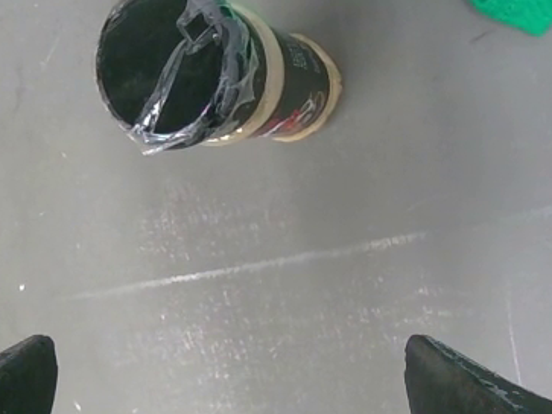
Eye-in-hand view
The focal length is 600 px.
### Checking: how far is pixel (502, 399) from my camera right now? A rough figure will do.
roughly 10 centimeters

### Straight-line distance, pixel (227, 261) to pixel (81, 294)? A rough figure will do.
roughly 9 centimeters

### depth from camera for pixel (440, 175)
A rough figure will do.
roughly 23 centimeters

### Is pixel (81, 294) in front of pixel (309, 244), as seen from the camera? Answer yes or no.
no

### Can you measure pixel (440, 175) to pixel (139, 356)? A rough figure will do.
roughly 17 centimeters

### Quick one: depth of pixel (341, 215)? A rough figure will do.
roughly 25 centimeters

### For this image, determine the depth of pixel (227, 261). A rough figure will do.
roughly 27 centimeters

